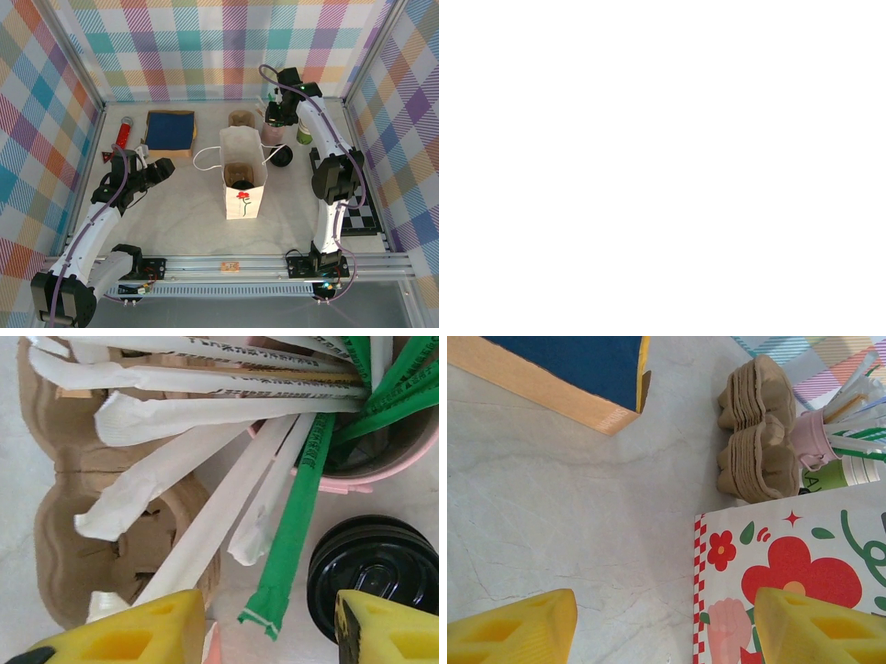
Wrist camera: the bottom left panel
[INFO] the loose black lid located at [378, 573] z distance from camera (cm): 24.1
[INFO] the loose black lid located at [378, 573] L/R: right
